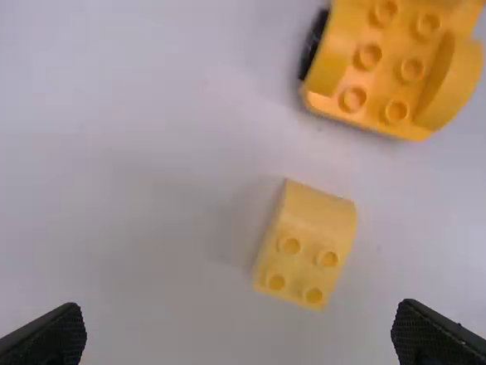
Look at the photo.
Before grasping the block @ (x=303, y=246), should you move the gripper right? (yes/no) yes
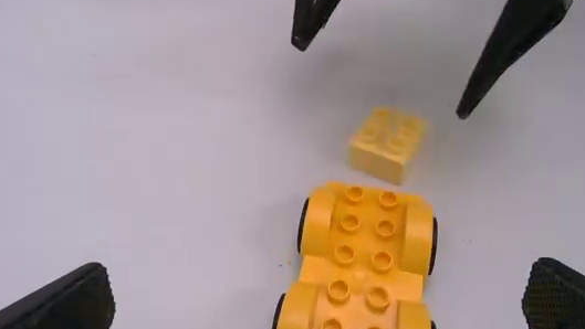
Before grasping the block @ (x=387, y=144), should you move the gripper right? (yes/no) yes
